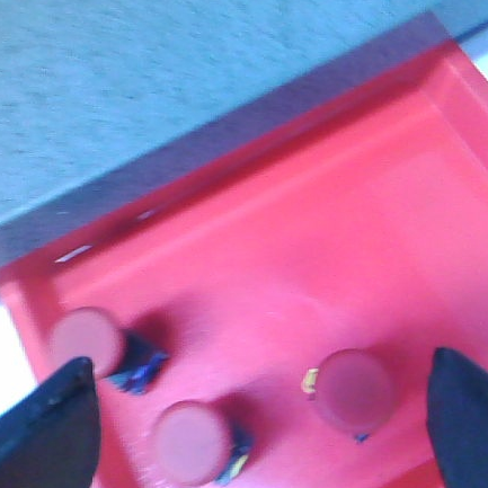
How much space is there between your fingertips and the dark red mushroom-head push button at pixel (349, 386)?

Looks like 144 millimetres.

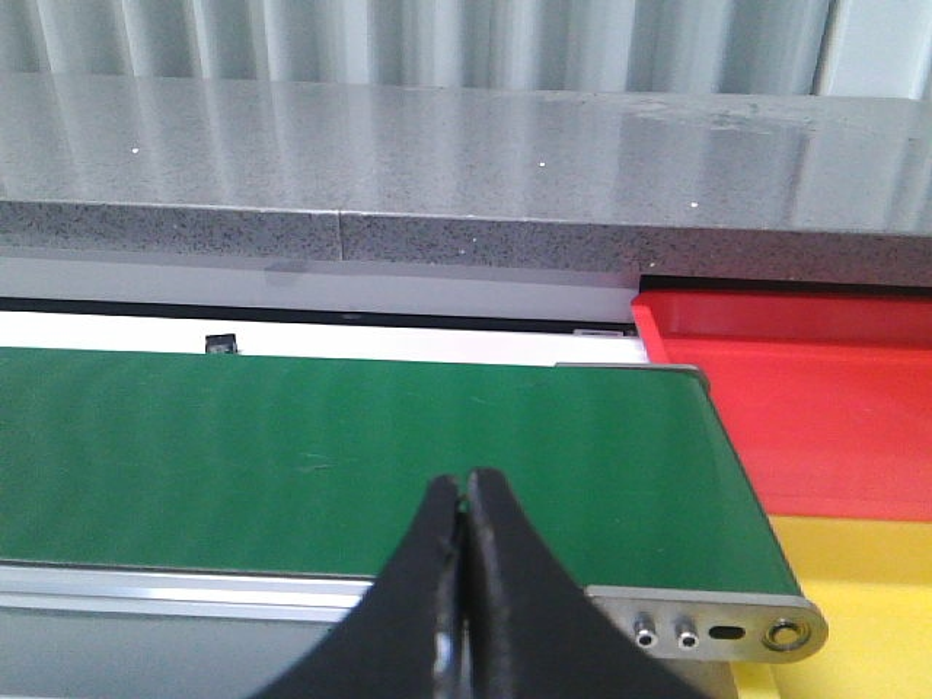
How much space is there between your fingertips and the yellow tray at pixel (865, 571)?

Looks like 294 millimetres.

